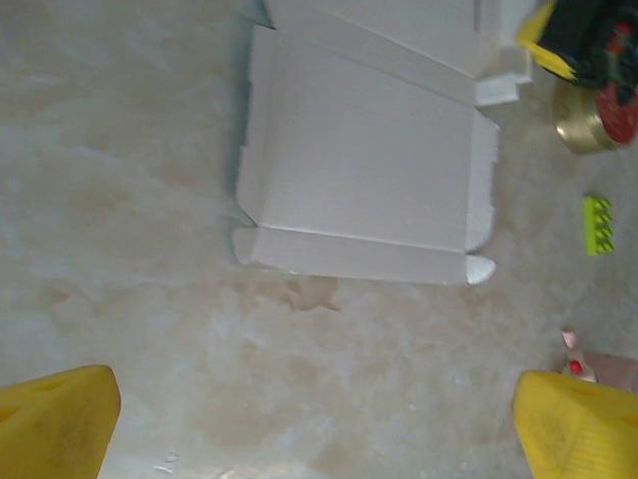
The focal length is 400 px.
Which is further into the scene, point x=417, y=194 or point x=499, y=31? Answer in JSON. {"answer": "point x=499, y=31"}
please estimate depth for point x=87, y=144
Use centimeters. Answer in JSON. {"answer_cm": 20.4}
Between point x=568, y=85 and point x=499, y=31, what's the distance in centimeters? Answer in JSON. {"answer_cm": 9.8}
camera to point x=139, y=250 distance pls
Use centimeters. Answer in JSON. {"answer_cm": 21.5}
How far does point x=571, y=106 lie from the point of view of this shot in centimeters? Answer in JSON. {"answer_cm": 40.5}
Seen from the camera, which is farther off, point x=465, y=302 or point x=568, y=85? Answer in JSON. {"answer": "point x=568, y=85"}
